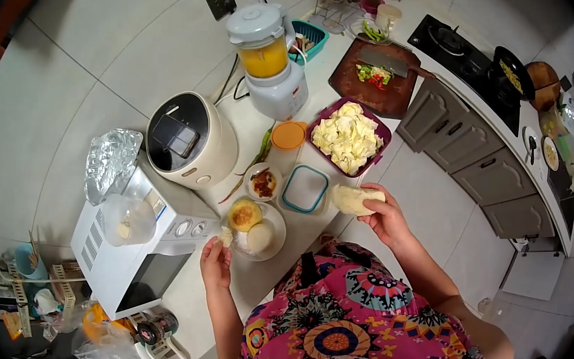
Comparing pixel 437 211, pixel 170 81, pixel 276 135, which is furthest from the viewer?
pixel 437 211

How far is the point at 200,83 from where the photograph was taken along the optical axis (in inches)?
24.49

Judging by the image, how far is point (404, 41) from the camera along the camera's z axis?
0.73 meters

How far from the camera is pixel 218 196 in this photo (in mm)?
676

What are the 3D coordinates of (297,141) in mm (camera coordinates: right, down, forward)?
(31, -117, 662)

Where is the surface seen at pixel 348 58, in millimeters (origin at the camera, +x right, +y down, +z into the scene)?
(243, -470, 728)

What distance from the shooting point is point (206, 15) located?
0.46m

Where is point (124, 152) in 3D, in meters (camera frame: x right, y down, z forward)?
(-0.437, -0.070, 0.460)

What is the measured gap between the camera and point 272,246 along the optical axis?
1.939ft

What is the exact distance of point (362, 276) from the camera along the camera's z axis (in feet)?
0.88

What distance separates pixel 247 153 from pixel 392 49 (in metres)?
0.75

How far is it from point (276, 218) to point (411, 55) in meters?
0.87

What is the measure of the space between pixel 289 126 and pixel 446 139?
1.00m

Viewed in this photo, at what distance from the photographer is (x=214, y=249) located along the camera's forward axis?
0.41 meters

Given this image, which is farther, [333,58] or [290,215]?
[333,58]

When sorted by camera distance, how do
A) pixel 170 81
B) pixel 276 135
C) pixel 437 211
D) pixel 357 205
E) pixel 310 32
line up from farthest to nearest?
pixel 437 211 > pixel 310 32 > pixel 276 135 > pixel 170 81 > pixel 357 205

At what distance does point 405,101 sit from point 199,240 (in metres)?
0.83

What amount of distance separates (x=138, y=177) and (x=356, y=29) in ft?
3.25

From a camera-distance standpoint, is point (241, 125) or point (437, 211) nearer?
point (241, 125)

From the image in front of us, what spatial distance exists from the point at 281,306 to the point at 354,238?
40.57 inches

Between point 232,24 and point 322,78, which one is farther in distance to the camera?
point 322,78

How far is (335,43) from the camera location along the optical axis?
765mm

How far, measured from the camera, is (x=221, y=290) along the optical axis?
0.37 meters
